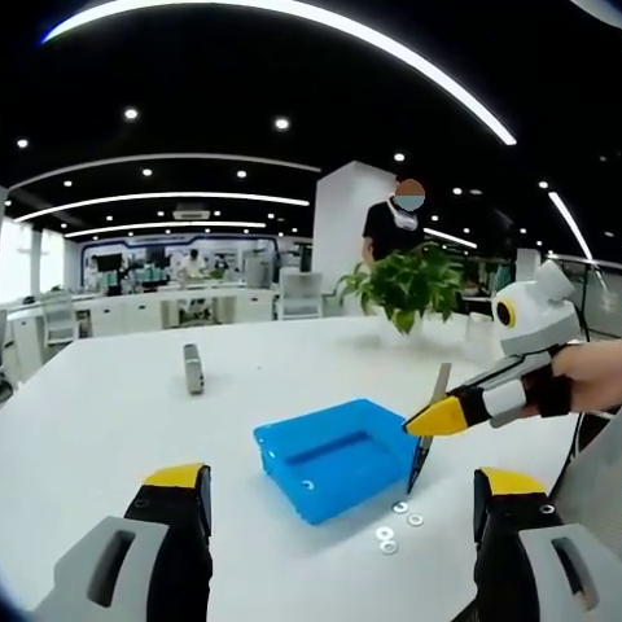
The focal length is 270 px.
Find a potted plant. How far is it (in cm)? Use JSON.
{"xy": [415, 284], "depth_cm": 73.8}
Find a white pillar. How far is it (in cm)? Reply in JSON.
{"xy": [354, 187], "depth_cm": 292.7}
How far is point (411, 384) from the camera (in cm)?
57.5
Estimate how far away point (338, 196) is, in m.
3.227
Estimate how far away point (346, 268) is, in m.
3.186
